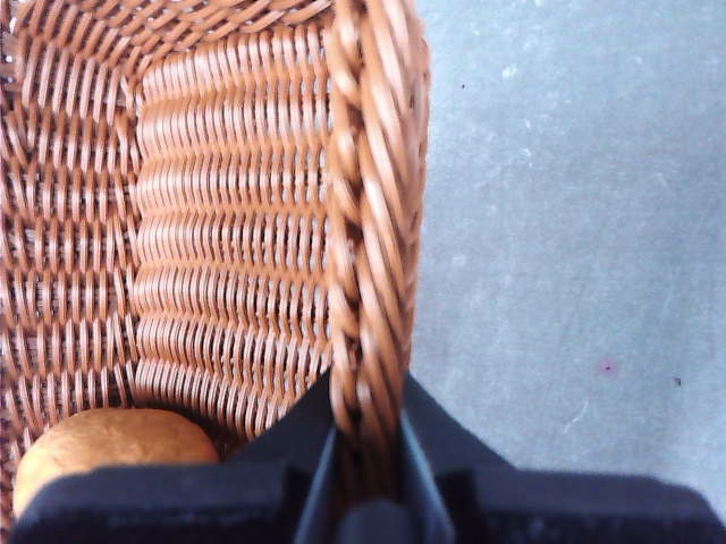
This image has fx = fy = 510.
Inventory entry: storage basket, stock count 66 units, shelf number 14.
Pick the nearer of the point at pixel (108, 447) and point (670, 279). The point at pixel (108, 447)
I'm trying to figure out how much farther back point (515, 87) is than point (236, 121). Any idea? 249 millimeters
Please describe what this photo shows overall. A brown woven basket fills the left side of the view, with a rounded golden-brown item partly visible inside it. Dark gripper fingers at the bottom are positioned on either side of the basket's thick braided rim. A plain grey surface with a few small marks takes up the right side.
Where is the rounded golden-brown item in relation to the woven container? The rounded golden-brown item is inside the woven container.
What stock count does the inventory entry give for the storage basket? The stock count given is 66 units.
